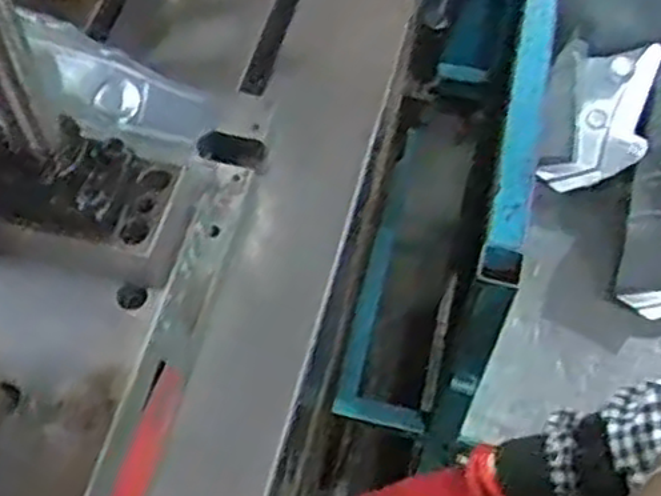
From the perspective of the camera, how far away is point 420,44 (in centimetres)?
93.1

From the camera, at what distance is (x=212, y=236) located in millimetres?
712

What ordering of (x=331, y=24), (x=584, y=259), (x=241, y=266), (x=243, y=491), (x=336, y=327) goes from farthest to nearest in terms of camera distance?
(x=584, y=259) > (x=336, y=327) > (x=331, y=24) > (x=241, y=266) > (x=243, y=491)

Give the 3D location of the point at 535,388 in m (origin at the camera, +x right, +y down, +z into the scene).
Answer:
(0.269, 0.185, 1.153)

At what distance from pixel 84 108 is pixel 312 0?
297 mm

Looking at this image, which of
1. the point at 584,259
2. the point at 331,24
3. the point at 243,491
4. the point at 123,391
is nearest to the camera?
the point at 123,391

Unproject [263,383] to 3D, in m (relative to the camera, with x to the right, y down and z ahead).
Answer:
(-0.054, 0.108, 0.703)

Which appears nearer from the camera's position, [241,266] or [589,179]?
[241,266]

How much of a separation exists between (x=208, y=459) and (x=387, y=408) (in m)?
0.500

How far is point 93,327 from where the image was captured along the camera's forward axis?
21.87 inches

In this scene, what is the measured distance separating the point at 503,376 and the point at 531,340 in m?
0.064

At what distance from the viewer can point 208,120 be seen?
2.474ft

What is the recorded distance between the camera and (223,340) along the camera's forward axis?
0.698m

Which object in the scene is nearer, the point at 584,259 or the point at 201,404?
the point at 201,404

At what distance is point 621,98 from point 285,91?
1.919 ft

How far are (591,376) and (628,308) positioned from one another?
112 millimetres

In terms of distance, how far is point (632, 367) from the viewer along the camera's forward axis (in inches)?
45.59

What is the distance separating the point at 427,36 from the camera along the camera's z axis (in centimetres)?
92.6

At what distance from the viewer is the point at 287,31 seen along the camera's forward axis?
90.0 centimetres

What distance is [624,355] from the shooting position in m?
1.167

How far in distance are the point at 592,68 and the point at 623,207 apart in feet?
0.688

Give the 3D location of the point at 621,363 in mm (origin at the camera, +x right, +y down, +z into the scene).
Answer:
(385, 152, 1160)
